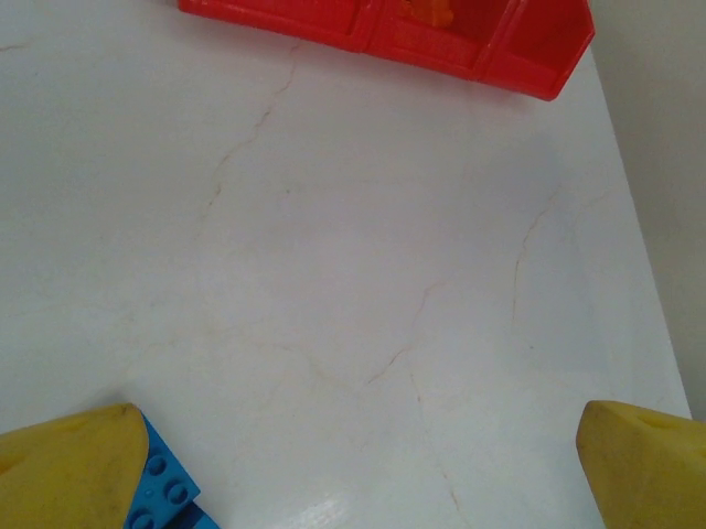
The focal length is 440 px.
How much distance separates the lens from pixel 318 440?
0.822ft

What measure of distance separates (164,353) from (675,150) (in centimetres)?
67.9

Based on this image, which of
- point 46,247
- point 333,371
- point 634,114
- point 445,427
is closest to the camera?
point 46,247

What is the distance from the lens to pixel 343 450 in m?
0.259

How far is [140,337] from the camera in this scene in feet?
0.680

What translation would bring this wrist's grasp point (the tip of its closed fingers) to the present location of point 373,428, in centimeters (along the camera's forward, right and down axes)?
(18.0, 1.1, 6.9)

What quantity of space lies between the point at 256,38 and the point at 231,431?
0.238m

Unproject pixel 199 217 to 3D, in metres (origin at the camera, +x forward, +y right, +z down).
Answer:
(0.234, -0.084, -0.025)

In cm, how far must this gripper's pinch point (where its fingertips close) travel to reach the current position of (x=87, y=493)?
5.2

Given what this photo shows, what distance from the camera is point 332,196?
28.8 centimetres

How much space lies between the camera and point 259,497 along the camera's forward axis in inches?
8.88

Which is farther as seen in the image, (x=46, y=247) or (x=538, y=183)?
(x=538, y=183)

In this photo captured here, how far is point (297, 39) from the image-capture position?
0.968ft

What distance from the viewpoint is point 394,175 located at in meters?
0.324

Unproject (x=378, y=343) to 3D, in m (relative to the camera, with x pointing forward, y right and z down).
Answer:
(0.288, 0.017, 0.053)

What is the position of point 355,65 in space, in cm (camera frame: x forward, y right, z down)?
(32.2, 0.2, -14.8)

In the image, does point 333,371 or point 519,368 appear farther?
point 519,368

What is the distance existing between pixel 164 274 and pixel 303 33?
16.6cm

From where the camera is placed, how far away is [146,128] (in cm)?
22.7

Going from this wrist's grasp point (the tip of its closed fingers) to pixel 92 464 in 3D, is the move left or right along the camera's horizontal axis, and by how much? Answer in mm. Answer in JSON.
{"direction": "left", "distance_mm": 49}

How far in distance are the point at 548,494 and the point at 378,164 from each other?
0.306 metres

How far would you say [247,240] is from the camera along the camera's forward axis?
0.814 feet

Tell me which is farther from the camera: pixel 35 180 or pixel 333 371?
pixel 333 371

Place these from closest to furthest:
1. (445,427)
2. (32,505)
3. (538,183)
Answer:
(32,505)
(445,427)
(538,183)

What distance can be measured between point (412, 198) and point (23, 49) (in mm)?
242

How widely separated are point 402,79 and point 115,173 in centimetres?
23.2

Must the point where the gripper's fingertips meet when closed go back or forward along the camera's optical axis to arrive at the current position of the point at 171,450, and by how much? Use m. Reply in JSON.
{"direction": "forward", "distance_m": 0.112}
